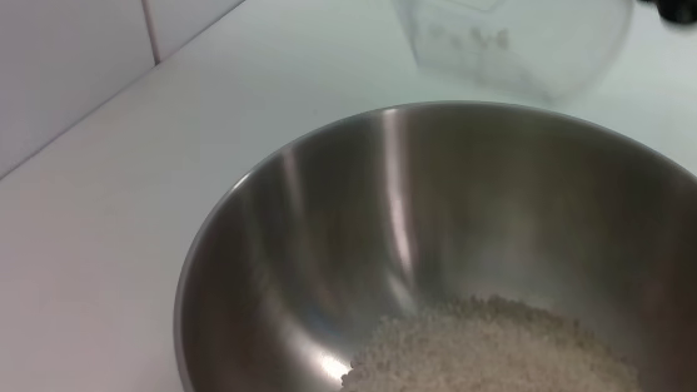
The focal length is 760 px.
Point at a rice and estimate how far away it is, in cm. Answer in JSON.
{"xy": [501, 361], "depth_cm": 35.2}
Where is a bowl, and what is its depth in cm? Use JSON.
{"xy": [413, 223], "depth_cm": 38.7}
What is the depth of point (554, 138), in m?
0.375
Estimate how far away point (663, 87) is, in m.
0.535
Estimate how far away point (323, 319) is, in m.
0.356
